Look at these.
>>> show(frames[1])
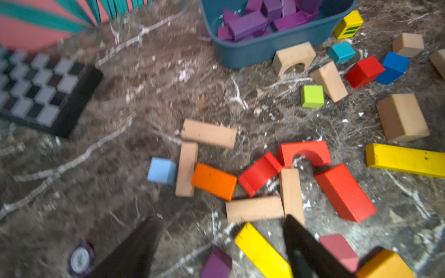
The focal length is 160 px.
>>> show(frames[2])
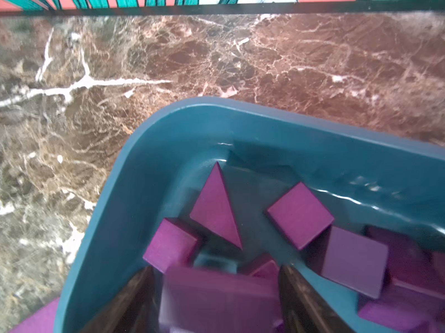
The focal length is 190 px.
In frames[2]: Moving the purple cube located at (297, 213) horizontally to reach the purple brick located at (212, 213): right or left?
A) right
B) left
B)
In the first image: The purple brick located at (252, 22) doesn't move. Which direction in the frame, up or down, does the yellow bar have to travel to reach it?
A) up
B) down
A)
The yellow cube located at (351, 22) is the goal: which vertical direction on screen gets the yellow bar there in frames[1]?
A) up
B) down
A)
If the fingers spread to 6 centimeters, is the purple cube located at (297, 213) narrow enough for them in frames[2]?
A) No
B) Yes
B)
